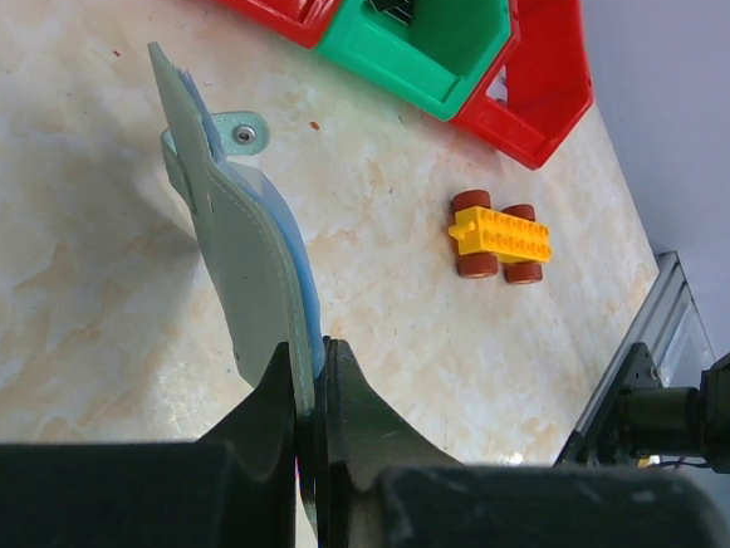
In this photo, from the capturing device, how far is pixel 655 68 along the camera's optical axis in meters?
0.683

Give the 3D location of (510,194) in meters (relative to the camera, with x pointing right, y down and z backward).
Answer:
(0.126, -0.070, -0.490)

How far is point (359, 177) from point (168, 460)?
32.8cm

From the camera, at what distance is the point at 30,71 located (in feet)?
0.722

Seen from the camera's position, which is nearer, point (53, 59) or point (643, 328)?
point (53, 59)

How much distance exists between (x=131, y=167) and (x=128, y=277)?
0.171ft

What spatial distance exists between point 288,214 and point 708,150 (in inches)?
28.18

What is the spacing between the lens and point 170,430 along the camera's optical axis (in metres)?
0.235

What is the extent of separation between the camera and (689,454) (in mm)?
498

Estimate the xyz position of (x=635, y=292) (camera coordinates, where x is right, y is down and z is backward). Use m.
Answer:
(0.309, 0.021, -0.653)

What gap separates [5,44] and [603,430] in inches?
20.61

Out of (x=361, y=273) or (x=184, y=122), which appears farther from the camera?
(x=361, y=273)

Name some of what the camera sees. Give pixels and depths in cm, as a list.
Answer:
- card holder (248, 252): 14.2 cm

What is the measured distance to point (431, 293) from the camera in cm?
38.5

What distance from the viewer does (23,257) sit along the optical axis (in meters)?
0.205

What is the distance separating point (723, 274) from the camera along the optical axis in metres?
0.746

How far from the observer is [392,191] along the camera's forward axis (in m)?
0.375

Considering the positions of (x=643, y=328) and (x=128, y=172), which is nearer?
(x=128, y=172)
